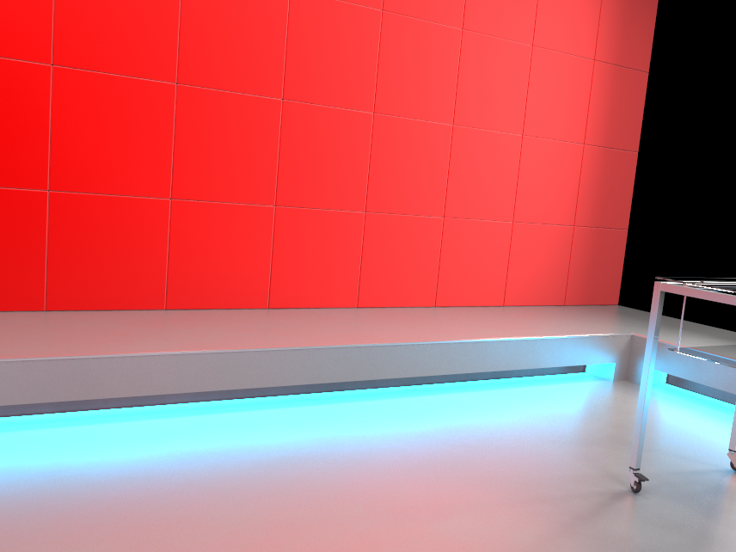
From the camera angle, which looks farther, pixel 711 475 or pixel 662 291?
pixel 711 475

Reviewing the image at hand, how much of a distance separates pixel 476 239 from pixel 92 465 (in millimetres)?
2617

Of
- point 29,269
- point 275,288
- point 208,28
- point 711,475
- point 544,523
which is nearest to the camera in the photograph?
point 544,523

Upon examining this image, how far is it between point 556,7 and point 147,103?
7.94 ft

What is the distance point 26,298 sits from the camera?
10.4 feet

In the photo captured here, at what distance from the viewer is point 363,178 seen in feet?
12.8

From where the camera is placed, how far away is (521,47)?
4278mm

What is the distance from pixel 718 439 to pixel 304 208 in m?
2.12

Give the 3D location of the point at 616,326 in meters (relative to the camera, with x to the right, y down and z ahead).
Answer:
(1.35, 0.27, 4.11)

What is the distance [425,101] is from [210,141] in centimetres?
119

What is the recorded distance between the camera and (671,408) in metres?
3.45

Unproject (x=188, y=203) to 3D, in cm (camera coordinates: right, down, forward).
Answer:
(-80, -33, 345)

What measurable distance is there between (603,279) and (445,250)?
1293 mm

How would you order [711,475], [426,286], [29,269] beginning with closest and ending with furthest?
[711,475]
[29,269]
[426,286]

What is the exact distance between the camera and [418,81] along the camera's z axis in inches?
156

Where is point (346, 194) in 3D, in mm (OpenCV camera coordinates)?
(-110, -409, 3852)

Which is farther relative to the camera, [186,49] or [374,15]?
[374,15]

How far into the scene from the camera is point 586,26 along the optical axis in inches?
177

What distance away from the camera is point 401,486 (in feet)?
7.53

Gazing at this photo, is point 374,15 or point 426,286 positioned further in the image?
point 426,286

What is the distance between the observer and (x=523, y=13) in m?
4.25

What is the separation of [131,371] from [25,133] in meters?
1.15

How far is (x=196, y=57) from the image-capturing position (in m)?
3.38
